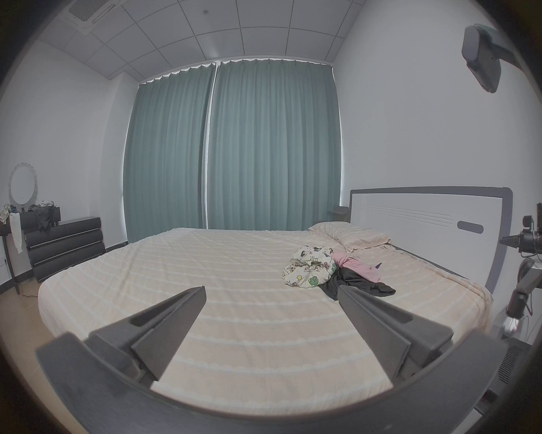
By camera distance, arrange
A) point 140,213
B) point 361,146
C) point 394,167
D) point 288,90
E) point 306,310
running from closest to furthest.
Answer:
point 306,310, point 394,167, point 361,146, point 288,90, point 140,213

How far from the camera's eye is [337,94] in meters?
1.625

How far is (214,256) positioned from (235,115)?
181.2 centimetres

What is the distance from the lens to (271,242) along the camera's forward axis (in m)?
1.120

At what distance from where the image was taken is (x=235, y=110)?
5.489ft

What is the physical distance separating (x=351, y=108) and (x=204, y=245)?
2.125 metres

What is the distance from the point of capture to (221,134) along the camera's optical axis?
1.716 metres

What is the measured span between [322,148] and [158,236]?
2.125 m

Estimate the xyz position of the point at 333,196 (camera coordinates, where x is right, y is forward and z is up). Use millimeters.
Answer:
(861, 1888, 271)

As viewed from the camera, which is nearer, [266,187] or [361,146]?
[361,146]

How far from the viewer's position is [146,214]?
1.844 meters

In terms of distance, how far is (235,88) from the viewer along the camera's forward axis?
162.2 cm

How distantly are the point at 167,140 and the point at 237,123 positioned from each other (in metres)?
1.065

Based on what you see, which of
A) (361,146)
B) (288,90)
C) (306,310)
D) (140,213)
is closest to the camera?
(306,310)

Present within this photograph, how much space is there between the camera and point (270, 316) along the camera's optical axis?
1.280ft

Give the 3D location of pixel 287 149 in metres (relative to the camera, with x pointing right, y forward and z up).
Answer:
(0.221, 1.766, 0.856)

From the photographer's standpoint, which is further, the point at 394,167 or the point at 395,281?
the point at 394,167

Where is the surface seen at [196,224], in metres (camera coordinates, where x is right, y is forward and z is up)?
(-0.997, 1.853, -0.101)

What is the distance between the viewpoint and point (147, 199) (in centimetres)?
181.3

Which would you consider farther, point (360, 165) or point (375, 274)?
point (360, 165)

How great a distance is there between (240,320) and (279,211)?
61.71 inches

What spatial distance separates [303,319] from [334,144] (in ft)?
6.675

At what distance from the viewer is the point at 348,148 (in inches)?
61.48
